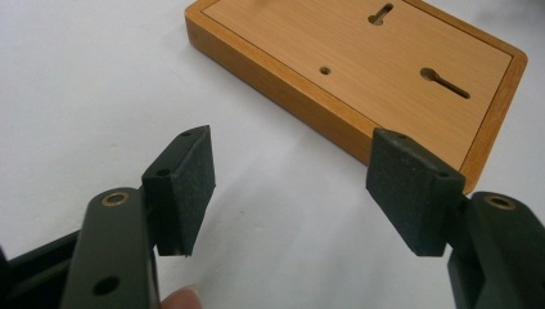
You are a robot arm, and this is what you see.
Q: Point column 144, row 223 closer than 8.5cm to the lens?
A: yes
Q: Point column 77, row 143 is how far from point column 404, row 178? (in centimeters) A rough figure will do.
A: 14cm
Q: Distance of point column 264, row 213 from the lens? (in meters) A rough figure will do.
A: 0.13m
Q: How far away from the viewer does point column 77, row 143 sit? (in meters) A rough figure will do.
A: 0.13m
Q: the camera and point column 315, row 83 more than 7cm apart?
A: yes
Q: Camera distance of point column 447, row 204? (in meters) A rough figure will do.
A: 0.07m
